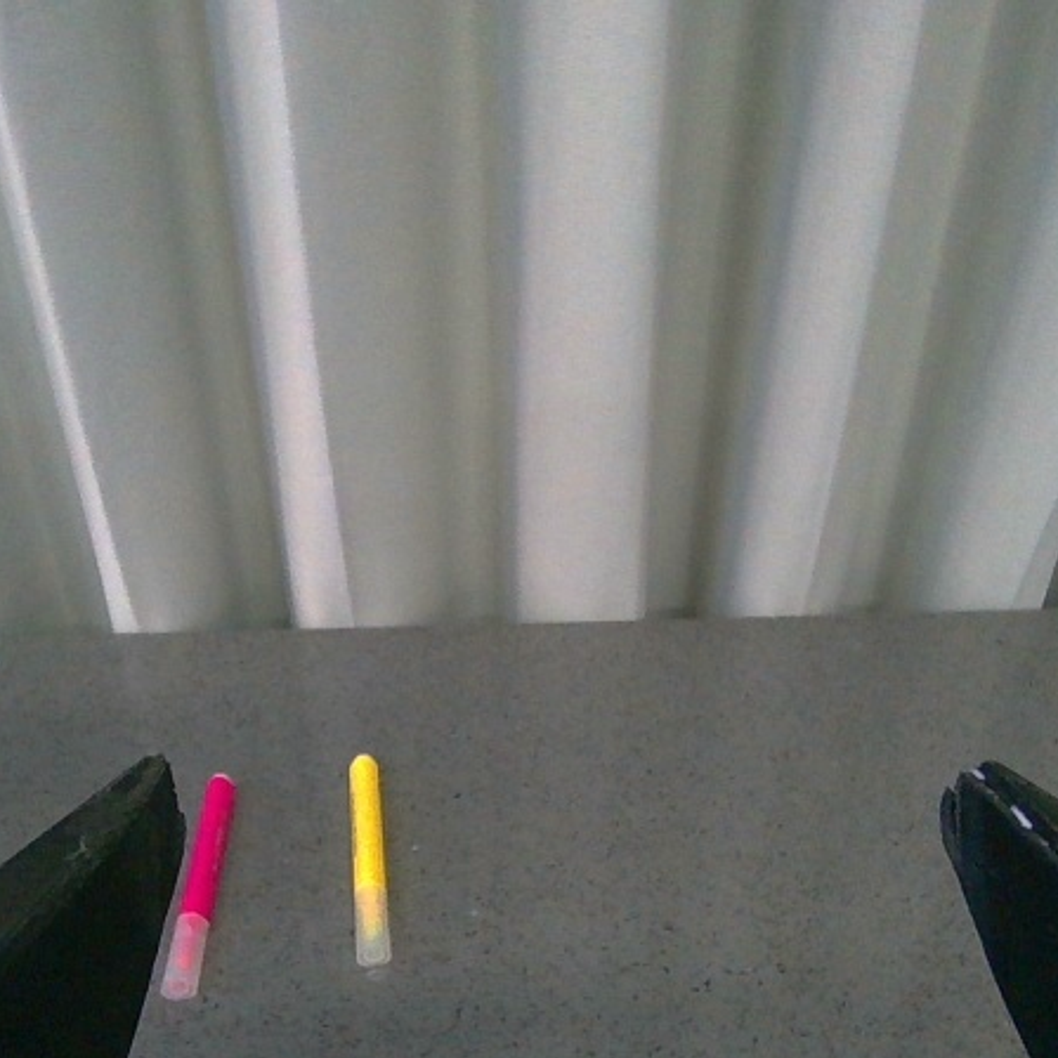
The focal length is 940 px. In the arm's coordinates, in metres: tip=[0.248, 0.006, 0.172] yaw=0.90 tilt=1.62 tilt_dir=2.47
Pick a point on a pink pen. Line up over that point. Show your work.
Pink pen: pixel (183, 967)
Spot straight below the gripper: below the picture
Error right in the picture ≈ -0.144 m
Error up in the picture ≈ 0.209 m
Picture right, in the arm's axes = (cos(yaw), sin(yaw)) = (cos(0.90), sin(0.90)) = (0.622, 0.783)
Picture up, in the arm's axes = (-sin(yaw), cos(yaw)) = (-0.783, 0.622)
Move = error right × picture right + error up × picture up = -0.144 × (0.622, 0.783) + 0.209 × (-0.783, 0.622) = (-0.253, 0.017) m
New position = tip + move = (0.248, 0.006) + (-0.253, 0.017) = (-0.005, 0.023) m
Length of the move = √((-0.253)² + 0.017²) = 0.254 m
Lined up already (within 0.02 m)? 0.254 ≥ 0.02, so no
